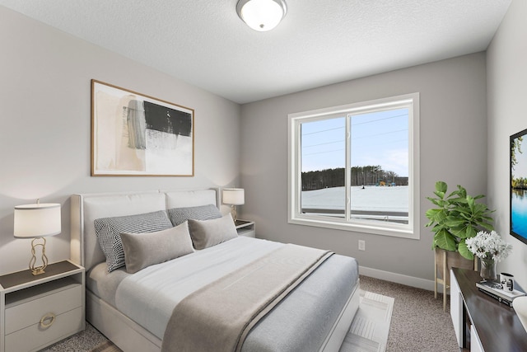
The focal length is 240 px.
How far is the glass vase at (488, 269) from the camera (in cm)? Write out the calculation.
Edges: (487, 257), (487, 280)
True size ≈ 16.1 cm
Size in the image = 280 − 257 = 23 px
Depth = focal length × true size ÷ size in the image = 240 × 16.1 ÷ 23 = 168.0 cm
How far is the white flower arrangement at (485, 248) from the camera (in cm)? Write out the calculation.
Edges: (476, 233), (505, 259)
True size ≈ 26.6 cm
Size in the image = √((505 − 476)² + (259 − 233)²) = 39 px
Depth = focal length × true size ÷ size in the image = 240 × 26.6 ÷ 39 = 163.7 cm
